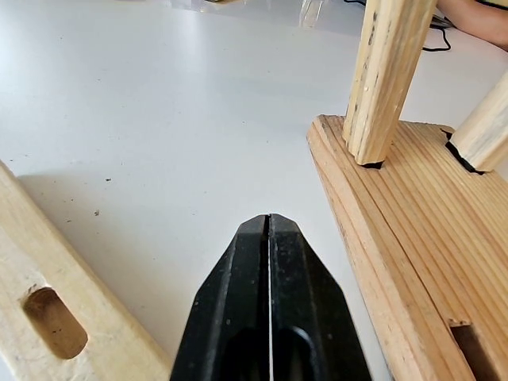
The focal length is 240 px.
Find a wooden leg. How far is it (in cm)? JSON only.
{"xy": [395, 24], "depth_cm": 11.0}
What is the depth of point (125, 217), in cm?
13.8
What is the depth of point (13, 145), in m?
0.159
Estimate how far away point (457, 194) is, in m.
0.163
